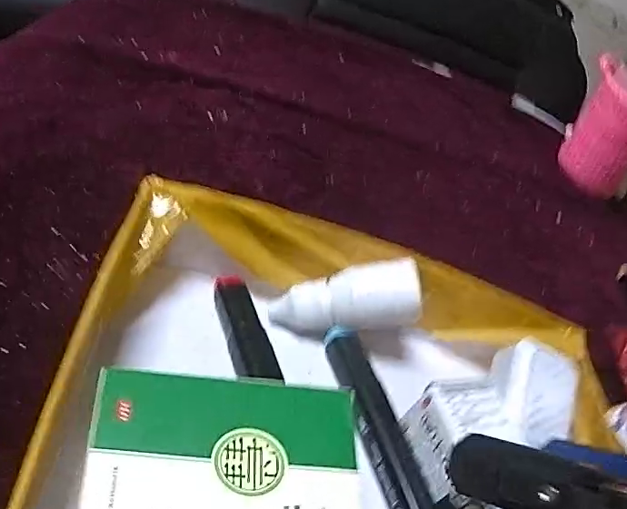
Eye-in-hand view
The image puts point <384, 424> at a depth of 8.2 inches.
Between point <114, 204> and point <426, 421>, the lens is nearest to point <426, 421>.
Point <350, 26> lies at roughly 54.2 inches from the camera.
From the lens, point <502, 338> is about 10.3 inches away.
